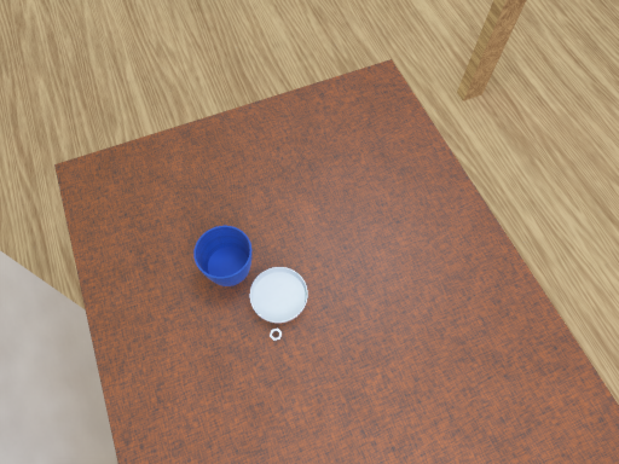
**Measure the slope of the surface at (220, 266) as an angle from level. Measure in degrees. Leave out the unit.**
0

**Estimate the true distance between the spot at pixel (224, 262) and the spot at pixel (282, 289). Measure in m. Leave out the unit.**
0.12

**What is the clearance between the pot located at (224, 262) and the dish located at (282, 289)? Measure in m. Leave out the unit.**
0.02

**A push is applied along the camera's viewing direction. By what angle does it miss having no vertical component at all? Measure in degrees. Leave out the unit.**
64

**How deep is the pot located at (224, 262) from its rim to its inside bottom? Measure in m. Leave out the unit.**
0.06

